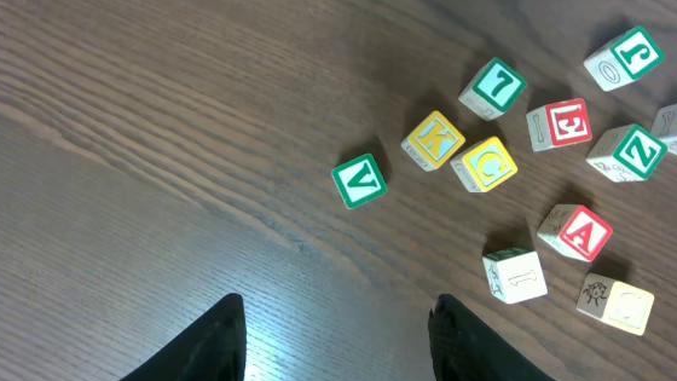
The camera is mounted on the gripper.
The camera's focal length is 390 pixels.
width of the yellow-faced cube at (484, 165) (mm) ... 37
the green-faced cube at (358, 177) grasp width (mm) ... 31
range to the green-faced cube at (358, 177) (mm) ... 269
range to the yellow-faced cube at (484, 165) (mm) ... 271
